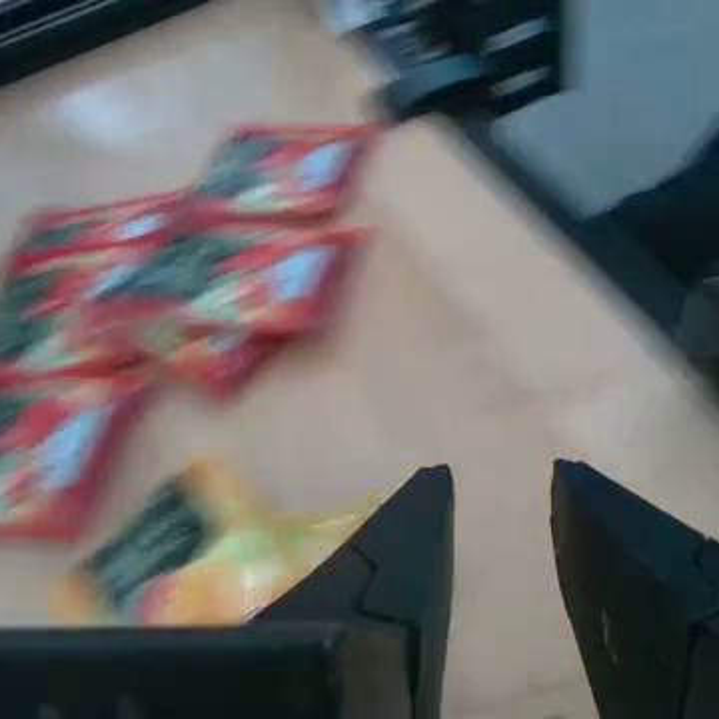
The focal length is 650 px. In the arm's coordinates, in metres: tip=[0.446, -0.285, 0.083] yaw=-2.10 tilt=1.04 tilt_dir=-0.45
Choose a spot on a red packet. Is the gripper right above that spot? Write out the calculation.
Red packet: at (282, 168)
Spot straight below the gripper: (515, 626)
Offset right in the image ≈ -0.091 m
Offset up in the image ≈ 0.204 m
Image right, in the arm's axes = (cos(yaw), sin(yaw)) = (cos(-2.10), sin(-2.10)) = (-0.505, -0.863)
Image up, in the arm's axes = (-sin(yaw), cos(yaw)) = (0.863, -0.505)
Move = offset right × image right + offset up × image up = -0.091 × (-0.505, -0.863) + 0.204 × (0.863, -0.505) = (0.222, -0.024) m
Target = tip + move = (0.446, -0.285) + (0.222, -0.024) = (0.668, -0.309) m
Length of the move = √(0.222² + (-0.024)²) = 0.223 m
Lined up (within 0.02 m)? 0.223 ≥ 0.02, so no
